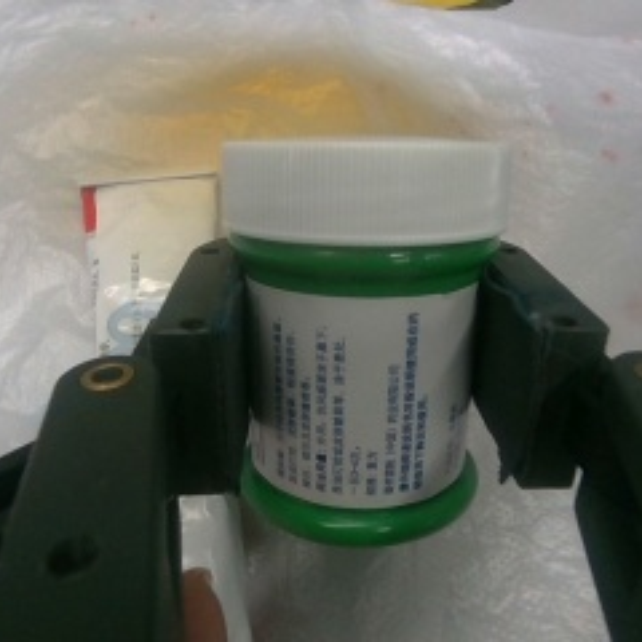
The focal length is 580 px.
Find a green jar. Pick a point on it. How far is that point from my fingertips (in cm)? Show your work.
Where the fingertips would meet: pixel (349, 296), depth: about 10.8 cm
Green jar: pixel (365, 220), depth: about 7.8 cm
Forward = object depth - fingertip depth = 7.8 - 10.8 = -3.0 cm
Right of the fingertips: about 0.1 cm
Down from the fingertips: about -0.9 cm
Straight-line distance = sqrt(forward^2 + right^2 + down^2) = sqrt((-3.0)^2 + 0.1^2 + (-0.9)^2) = 3.1 cm
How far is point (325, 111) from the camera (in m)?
0.167
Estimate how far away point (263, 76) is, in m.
0.173
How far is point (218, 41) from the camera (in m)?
0.180
